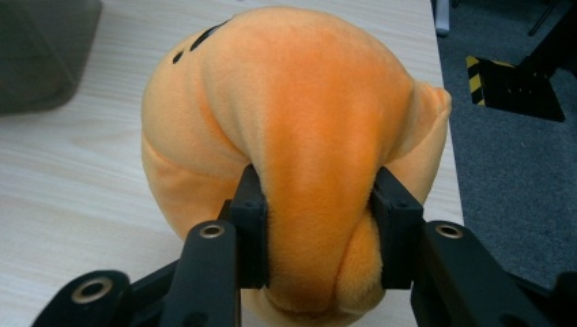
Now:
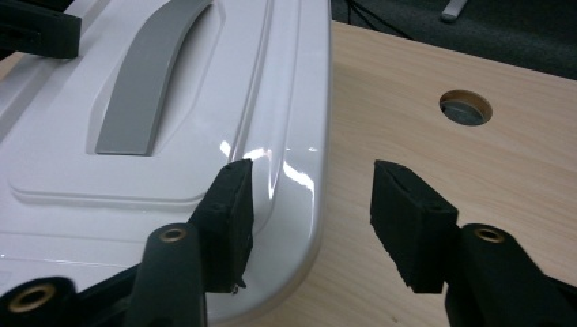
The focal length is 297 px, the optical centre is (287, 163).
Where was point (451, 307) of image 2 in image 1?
on the gripper
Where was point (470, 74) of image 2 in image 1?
out of view
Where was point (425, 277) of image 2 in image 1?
on the gripper
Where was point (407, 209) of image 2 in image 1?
on the gripper
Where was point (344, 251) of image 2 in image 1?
[130, 74]
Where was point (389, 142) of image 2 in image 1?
[177, 13]
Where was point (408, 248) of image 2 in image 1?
on the gripper
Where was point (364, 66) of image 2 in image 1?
out of view
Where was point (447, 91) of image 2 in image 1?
out of view
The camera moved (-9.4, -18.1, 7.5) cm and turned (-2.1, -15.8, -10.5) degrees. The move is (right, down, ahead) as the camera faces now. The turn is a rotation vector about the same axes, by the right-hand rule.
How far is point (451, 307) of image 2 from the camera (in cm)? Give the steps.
In image 1: it moves with the camera, so can't triangulate
Depth by eye ~ 7.1 cm
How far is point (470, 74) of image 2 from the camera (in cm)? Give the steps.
In image 1: out of view, so can't triangulate
Depth by eye ~ 32.5 cm
